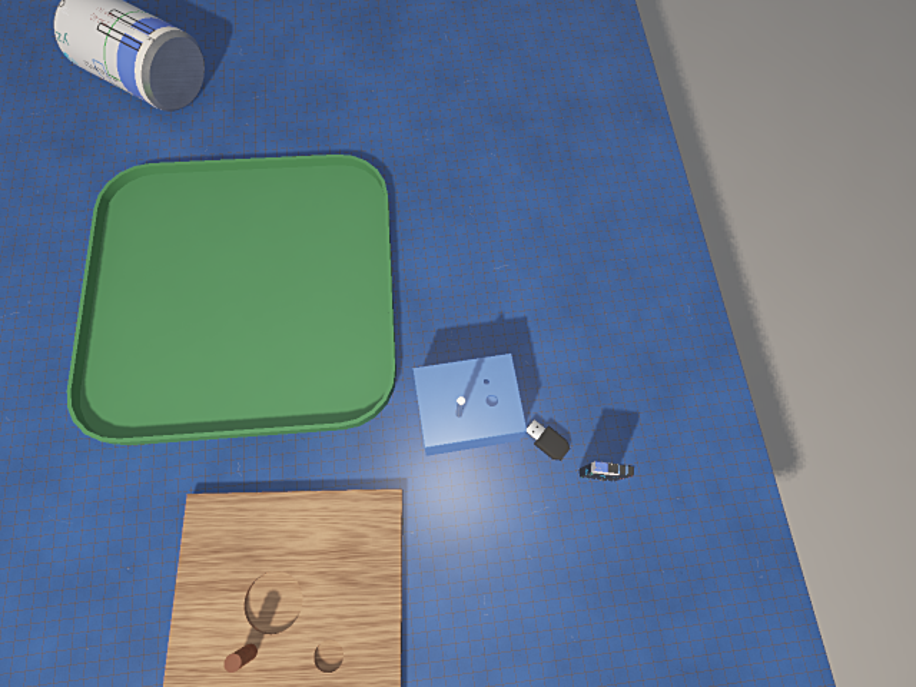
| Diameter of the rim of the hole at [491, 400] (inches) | 0.4 |
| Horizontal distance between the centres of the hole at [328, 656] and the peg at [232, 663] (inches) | 2.2 |
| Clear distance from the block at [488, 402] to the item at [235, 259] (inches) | 0.7 |
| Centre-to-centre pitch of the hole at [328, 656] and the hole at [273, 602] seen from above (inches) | 2.2 |
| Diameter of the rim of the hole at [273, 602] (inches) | 1.7 |
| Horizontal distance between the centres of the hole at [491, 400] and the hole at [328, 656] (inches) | 8.4 |
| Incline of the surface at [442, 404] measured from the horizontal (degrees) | 0 |
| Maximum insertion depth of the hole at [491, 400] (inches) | 0.2 |
